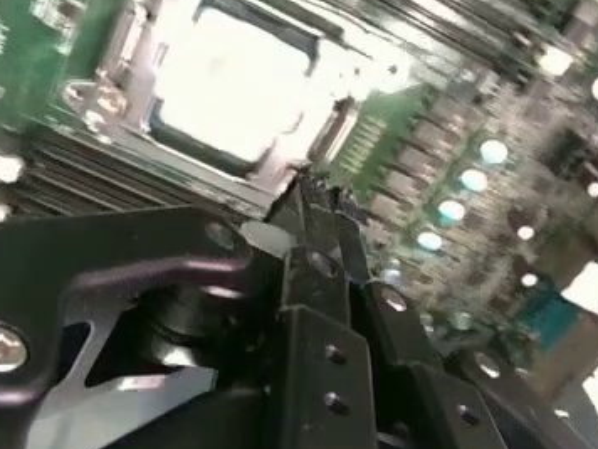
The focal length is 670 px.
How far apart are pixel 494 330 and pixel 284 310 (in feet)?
0.679

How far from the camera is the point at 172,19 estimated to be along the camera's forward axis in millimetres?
212

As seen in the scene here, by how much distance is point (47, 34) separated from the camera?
0.721 ft

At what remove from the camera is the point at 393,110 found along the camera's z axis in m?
0.237

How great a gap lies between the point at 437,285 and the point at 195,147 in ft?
0.370

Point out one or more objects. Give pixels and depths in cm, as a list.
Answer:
- chip (239, 88): 22.3 cm

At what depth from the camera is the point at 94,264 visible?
0.087 metres

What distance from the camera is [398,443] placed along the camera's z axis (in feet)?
0.299

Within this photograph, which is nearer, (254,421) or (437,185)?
(254,421)

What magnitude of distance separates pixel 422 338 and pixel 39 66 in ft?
0.562

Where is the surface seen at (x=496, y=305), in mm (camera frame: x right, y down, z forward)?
(82, 34, 280)

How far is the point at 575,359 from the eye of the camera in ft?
0.855

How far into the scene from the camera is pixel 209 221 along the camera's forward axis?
0.112m

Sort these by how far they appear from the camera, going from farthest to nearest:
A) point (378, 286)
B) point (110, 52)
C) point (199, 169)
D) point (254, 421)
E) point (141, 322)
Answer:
point (199, 169), point (110, 52), point (378, 286), point (141, 322), point (254, 421)

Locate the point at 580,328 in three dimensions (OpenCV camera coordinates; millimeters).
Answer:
(110, 41, 264)

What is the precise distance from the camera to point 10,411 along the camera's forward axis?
6.4 centimetres

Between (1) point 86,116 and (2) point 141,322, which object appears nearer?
(2) point 141,322

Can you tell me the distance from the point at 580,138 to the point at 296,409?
7.98 inches
